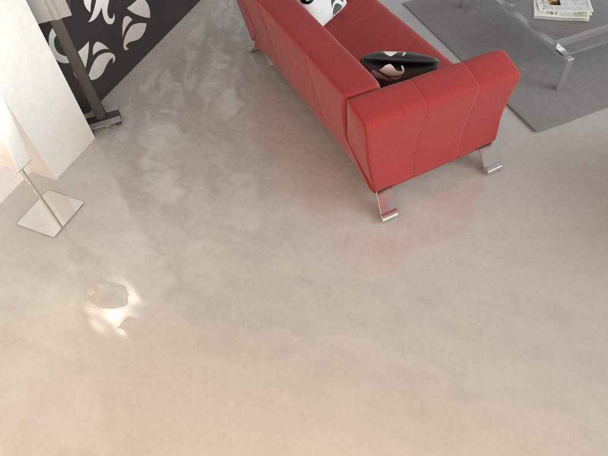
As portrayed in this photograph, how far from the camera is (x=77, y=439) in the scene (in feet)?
7.47

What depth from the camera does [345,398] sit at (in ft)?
7.59

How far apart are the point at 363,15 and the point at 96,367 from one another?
266cm

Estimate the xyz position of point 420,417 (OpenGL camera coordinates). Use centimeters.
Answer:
(49, -81, -224)

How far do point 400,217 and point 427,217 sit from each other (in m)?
0.15

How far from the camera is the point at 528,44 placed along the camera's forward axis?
149 inches

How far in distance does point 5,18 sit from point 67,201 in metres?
1.03

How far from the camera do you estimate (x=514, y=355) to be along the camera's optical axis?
2.38 metres

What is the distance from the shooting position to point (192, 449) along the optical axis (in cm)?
222

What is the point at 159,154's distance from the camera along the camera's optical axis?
3.34 meters

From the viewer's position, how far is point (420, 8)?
13.7 ft

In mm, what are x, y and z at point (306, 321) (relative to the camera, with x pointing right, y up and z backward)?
(13, -454, -2556)

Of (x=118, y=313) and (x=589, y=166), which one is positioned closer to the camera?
(x=118, y=313)

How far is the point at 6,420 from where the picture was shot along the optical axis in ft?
7.71

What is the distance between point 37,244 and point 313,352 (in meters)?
1.69

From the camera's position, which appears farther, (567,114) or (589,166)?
(567,114)

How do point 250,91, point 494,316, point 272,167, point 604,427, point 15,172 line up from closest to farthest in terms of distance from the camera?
point 604,427
point 494,316
point 15,172
point 272,167
point 250,91

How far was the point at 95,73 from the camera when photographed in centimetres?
360

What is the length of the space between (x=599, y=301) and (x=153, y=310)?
2174 millimetres

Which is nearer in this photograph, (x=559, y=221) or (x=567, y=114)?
(x=559, y=221)

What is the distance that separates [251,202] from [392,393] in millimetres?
1336

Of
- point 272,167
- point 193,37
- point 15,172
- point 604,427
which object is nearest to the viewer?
point 604,427

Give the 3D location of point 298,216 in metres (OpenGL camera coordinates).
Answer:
(-0.03, 0.07, -2.96)
